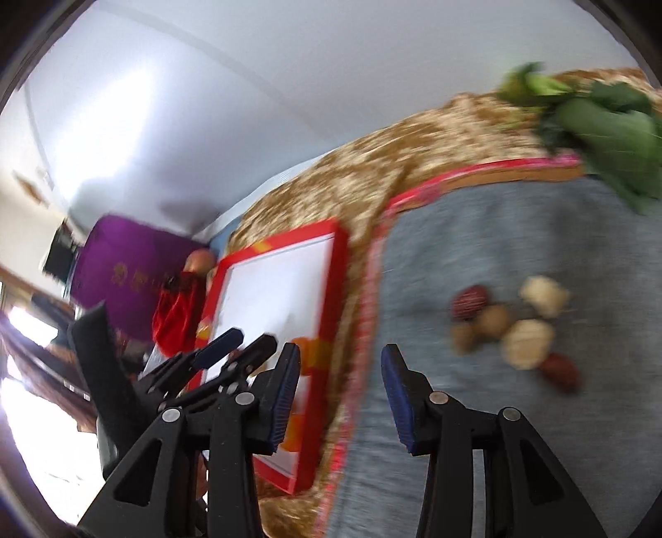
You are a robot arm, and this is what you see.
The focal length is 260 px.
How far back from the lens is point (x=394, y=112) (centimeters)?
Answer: 26.0
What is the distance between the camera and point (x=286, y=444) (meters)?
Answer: 0.180
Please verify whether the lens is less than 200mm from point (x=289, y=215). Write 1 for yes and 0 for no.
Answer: 0
